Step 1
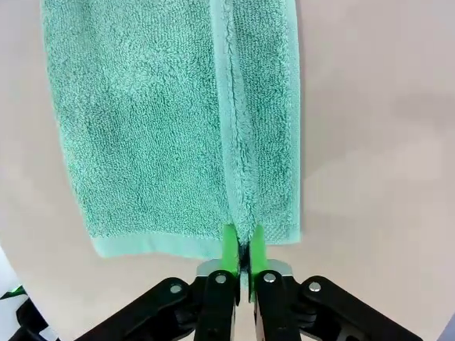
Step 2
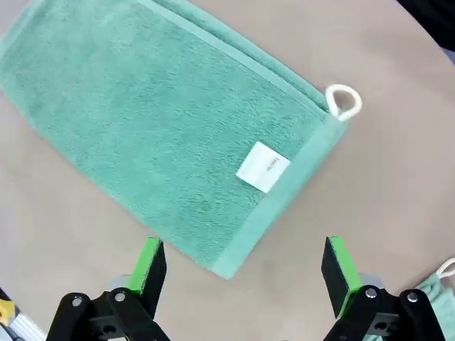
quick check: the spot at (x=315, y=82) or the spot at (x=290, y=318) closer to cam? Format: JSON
{"estimate": "spot at (x=315, y=82)"}
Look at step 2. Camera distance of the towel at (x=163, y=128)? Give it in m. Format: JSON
{"estimate_m": 0.238}
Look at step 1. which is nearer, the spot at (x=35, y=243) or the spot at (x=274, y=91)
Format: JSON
{"estimate": "spot at (x=274, y=91)"}
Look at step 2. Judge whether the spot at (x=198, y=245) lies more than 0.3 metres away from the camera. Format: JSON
{"estimate": false}
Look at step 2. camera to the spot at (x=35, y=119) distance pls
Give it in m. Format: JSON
{"estimate_m": 0.254}
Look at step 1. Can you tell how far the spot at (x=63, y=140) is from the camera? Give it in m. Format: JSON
{"estimate_m": 0.194}
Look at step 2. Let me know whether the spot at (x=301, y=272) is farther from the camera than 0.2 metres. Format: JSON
{"estimate": true}
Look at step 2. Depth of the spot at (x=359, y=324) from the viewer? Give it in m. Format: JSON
{"estimate_m": 0.077}
